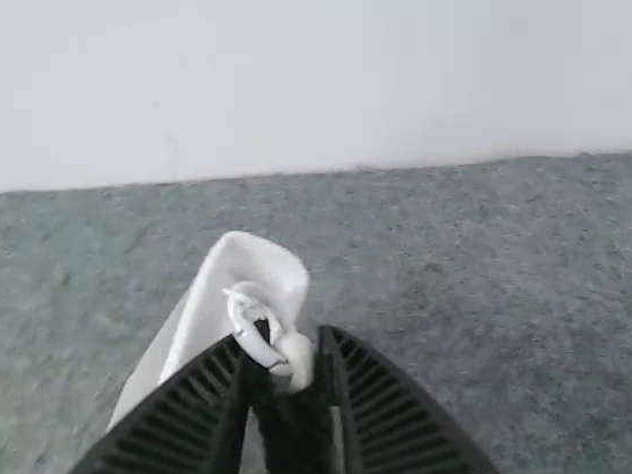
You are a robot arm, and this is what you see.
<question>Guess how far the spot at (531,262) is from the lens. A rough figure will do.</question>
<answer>Approximately 34 cm.</answer>
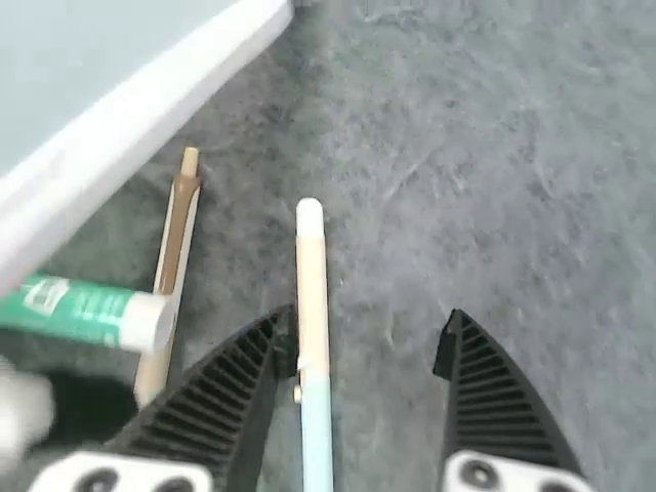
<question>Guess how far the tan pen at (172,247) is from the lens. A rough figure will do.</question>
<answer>Approximately 18 cm.</answer>
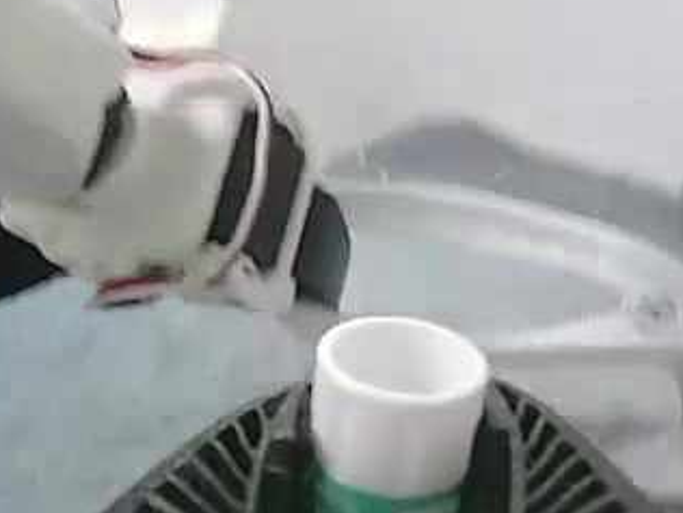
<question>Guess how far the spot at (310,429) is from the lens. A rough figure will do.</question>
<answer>Approximately 12 cm.</answer>
